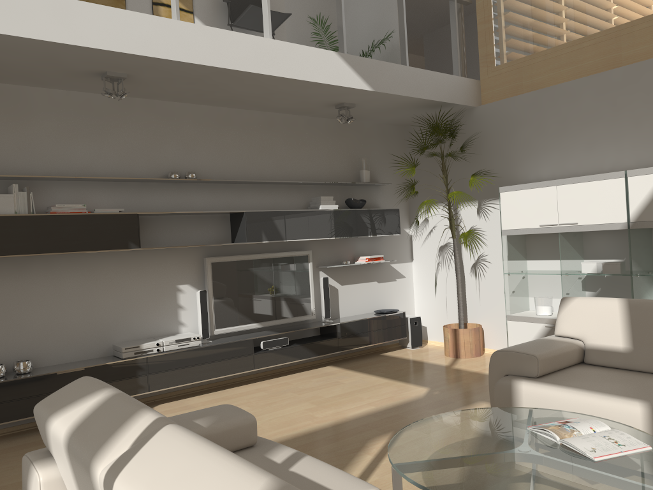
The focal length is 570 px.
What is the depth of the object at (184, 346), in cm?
504.6
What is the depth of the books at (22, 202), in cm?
431.5
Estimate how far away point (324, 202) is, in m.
6.06
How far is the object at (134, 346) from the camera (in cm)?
482.6
